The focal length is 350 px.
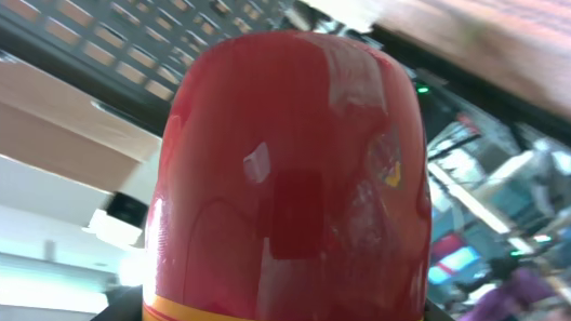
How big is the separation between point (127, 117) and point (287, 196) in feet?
1.18

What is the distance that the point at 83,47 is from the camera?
33.2cm

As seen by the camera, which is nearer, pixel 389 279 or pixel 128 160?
pixel 389 279

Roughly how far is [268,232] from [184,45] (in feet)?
1.20

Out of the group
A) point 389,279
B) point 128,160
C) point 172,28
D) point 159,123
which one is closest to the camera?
point 389,279

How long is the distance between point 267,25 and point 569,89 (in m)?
0.30

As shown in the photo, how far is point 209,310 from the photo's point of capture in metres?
0.06

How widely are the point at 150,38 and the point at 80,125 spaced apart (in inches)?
24.00

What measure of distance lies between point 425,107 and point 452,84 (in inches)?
1.35

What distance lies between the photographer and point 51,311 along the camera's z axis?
2.07 metres

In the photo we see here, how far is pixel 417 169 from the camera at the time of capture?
0.07 metres

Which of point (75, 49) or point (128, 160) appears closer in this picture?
point (75, 49)

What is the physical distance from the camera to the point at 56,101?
793 millimetres

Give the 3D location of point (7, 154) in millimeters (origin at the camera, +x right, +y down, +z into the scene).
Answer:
(-656, -15, 797)

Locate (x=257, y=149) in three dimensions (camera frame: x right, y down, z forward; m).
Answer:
(-0.005, -0.002, 0.065)

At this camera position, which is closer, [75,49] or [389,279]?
[389,279]

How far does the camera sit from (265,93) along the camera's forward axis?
6.7cm

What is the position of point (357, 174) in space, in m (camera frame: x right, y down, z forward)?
(0.013, 0.003, 0.065)

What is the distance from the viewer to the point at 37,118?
79.6 cm

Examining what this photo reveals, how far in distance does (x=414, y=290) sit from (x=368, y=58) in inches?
1.86

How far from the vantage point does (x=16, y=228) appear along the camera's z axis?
83.52 inches

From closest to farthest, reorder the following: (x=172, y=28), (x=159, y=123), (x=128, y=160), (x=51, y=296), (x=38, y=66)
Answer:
(x=38, y=66) < (x=172, y=28) < (x=159, y=123) < (x=128, y=160) < (x=51, y=296)

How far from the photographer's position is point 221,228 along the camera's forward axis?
0.06m
